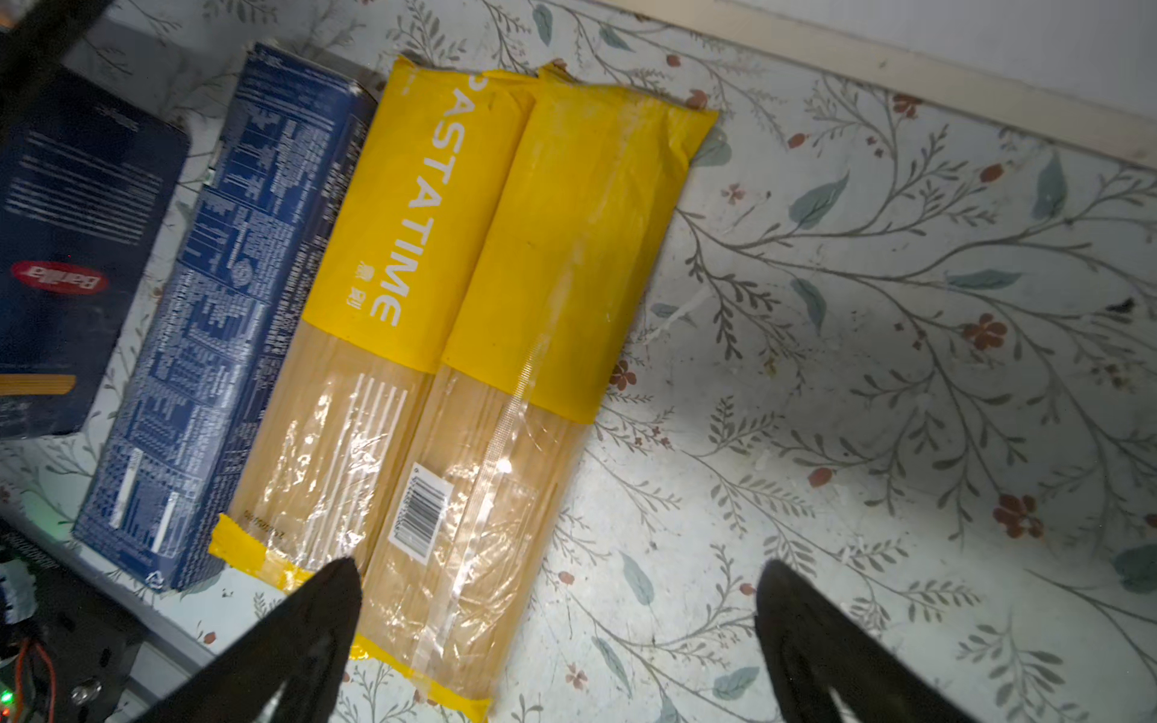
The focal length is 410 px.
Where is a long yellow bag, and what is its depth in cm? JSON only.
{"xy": [311, 500], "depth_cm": 20.4}
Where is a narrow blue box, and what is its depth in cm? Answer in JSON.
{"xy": [299, 116], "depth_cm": 20.5}
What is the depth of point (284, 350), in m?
0.221
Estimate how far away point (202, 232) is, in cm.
21.2
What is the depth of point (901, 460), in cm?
18.4
